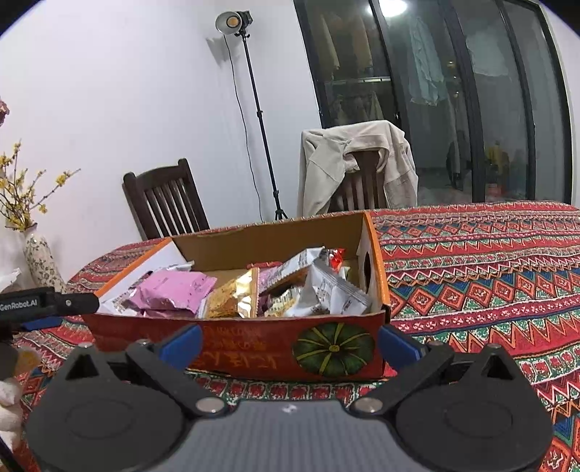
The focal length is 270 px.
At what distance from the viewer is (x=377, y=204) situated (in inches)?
47.04

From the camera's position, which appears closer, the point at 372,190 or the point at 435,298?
the point at 435,298

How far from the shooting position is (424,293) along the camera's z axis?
27.8 centimetres

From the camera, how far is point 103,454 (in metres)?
0.032

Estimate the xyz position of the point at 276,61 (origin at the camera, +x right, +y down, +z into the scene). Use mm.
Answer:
(-96, -1354, 1450)

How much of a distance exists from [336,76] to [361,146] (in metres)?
1.006

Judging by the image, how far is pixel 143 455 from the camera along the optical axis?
35mm

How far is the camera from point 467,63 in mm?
1223

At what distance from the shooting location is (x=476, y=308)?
9.06 inches

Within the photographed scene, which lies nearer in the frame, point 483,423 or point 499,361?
point 483,423

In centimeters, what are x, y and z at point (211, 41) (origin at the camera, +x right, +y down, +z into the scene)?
(-54.3, -149.9, 131.2)

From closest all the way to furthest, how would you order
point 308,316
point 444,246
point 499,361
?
point 499,361 → point 308,316 → point 444,246

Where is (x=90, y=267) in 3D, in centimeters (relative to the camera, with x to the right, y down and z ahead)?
(-55.9, 1.4, 59.8)

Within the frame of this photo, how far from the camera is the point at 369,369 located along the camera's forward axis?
0.186m

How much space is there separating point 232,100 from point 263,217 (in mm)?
845

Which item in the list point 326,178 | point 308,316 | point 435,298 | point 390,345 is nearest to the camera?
point 390,345

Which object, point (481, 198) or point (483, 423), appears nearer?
point (483, 423)

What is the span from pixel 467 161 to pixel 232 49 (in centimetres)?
197.7

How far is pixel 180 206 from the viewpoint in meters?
1.069

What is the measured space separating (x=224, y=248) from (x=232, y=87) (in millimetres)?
1566

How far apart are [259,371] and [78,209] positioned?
2.500 feet

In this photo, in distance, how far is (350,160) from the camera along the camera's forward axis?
1.136 metres

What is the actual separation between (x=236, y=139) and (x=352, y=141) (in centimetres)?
80.4
